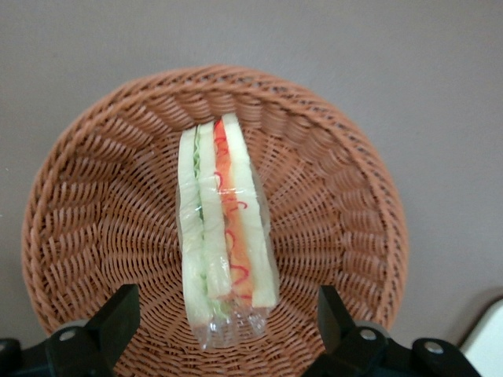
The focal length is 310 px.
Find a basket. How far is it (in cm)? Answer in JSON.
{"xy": [100, 225], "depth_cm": 27.1}
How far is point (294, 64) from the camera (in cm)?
26.1
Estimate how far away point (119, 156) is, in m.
0.25
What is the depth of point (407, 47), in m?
0.26
